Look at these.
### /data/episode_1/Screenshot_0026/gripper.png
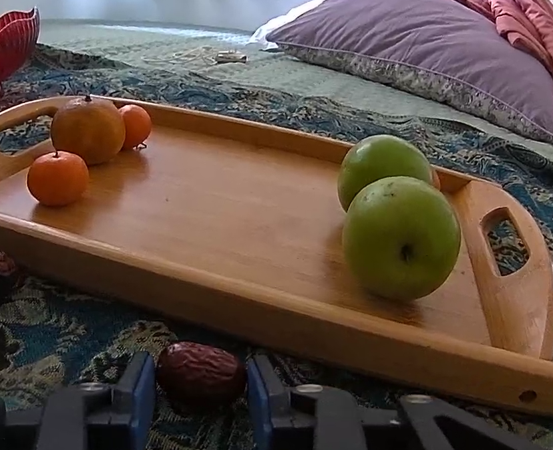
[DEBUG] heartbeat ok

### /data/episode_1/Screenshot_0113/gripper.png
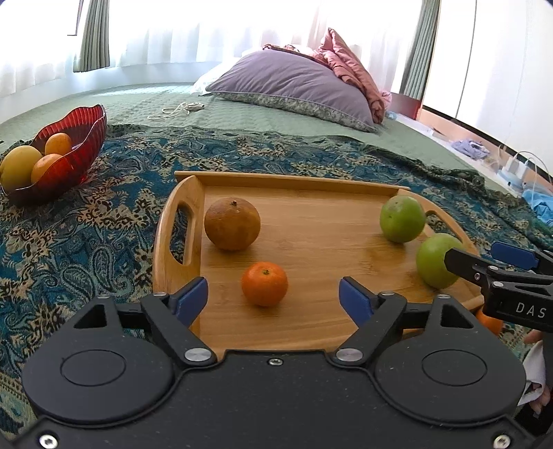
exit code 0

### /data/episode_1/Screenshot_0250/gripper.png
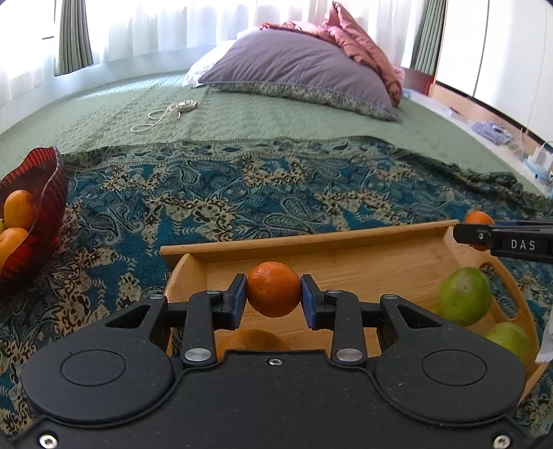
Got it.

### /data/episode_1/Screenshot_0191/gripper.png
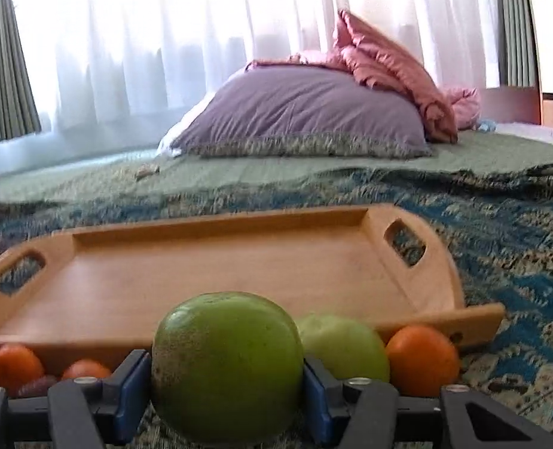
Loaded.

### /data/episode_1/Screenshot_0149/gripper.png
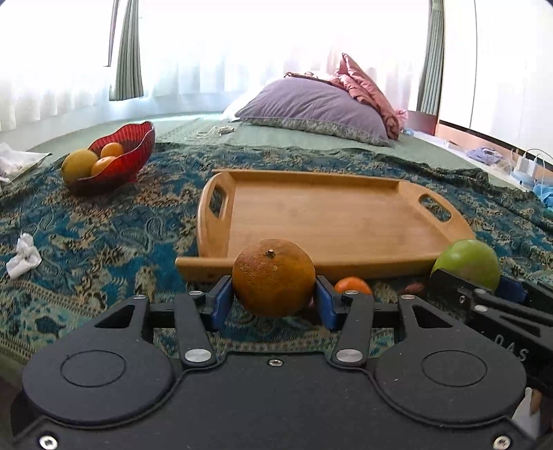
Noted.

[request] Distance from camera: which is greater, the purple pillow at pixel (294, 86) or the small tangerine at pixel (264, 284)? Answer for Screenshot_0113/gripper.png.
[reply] the purple pillow
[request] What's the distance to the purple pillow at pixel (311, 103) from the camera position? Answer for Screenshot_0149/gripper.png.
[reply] ~39.6 in
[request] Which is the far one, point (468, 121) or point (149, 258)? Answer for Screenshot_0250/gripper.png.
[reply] point (468, 121)
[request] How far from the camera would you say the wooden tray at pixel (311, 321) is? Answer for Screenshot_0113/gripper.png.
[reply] ~7.4 in
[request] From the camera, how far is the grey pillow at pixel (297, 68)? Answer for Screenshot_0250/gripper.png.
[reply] ~28.7 in
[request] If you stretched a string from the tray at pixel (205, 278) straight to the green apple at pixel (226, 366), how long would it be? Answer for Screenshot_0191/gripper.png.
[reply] ~9.9 in
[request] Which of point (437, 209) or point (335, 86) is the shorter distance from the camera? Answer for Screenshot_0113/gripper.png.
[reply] point (437, 209)
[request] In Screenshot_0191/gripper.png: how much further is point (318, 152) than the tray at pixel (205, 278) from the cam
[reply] ~27.2 in
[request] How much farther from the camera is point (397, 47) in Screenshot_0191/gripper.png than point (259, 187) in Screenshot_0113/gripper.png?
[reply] 35.9 in
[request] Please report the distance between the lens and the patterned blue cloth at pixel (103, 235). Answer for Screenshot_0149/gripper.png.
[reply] ~10.4 in
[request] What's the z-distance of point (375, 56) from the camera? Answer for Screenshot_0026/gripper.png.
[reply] ~39.0 in
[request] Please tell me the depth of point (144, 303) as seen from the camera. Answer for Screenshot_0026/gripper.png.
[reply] ~7.8 in
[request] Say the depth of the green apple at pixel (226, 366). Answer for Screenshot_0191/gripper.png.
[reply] ~4.2 in
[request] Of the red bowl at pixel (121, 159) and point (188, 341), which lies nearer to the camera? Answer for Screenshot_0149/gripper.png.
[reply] point (188, 341)
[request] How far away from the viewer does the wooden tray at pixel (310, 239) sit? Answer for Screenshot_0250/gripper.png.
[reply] ~9.9 in
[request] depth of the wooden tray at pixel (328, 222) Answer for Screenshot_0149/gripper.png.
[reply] ~12.8 in
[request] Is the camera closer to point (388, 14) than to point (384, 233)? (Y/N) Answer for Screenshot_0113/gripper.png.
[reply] N
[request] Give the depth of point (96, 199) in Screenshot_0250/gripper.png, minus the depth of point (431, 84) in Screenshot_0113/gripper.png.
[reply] -41.3 in
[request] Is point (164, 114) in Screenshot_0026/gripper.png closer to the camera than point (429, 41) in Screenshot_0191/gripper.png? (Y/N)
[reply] Y
